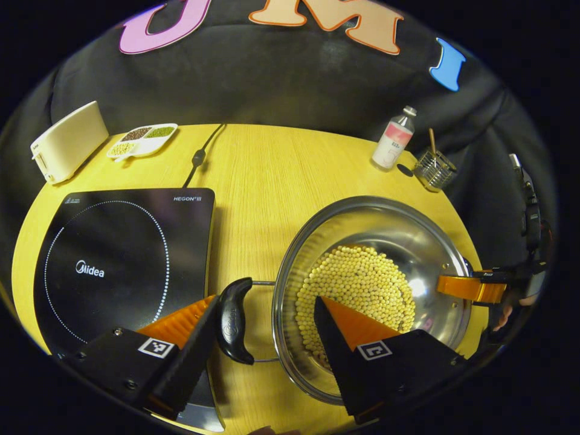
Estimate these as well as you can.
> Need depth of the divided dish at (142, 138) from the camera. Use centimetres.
30.8
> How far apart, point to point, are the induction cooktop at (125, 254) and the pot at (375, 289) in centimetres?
28.1
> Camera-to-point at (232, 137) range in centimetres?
37.6
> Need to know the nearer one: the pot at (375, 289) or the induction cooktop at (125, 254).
induction cooktop
